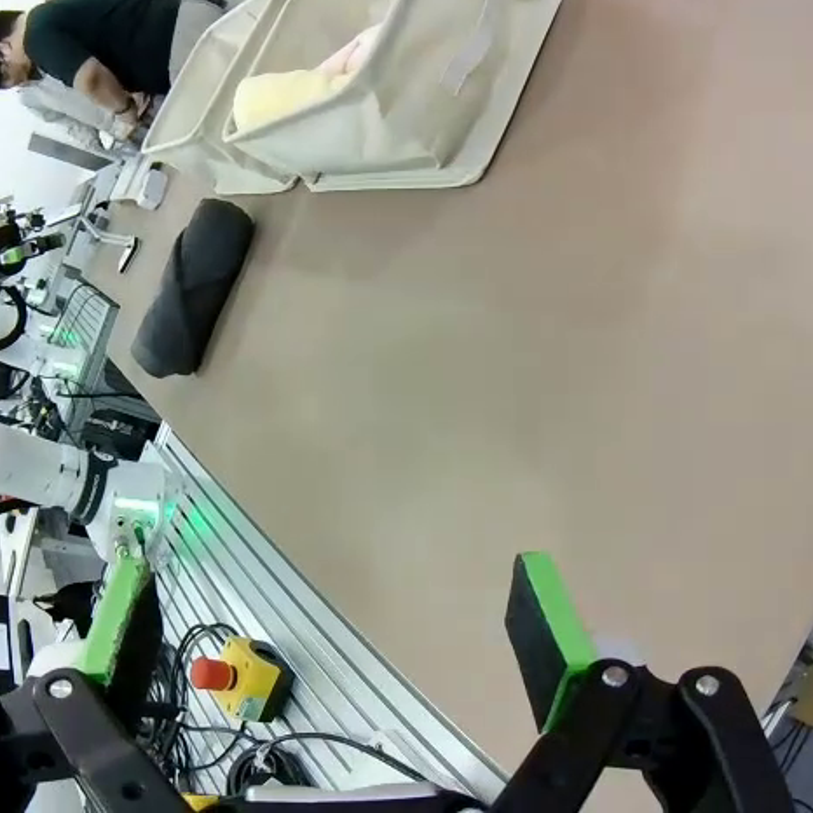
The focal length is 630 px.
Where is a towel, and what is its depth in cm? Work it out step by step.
Location: (191, 285)
Edges: (156, 377), (231, 203)
Apparent size = sqrt((231 - 156)**2 + (377 - 203)**2) = 189 px
Actual size ~ 22.8 cm
Depth = focal length * actual size / apparent size = 630 * 22.8 / 189 = 76.0 cm
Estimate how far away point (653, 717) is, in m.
0.088
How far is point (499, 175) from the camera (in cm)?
42.8
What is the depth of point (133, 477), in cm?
108.4
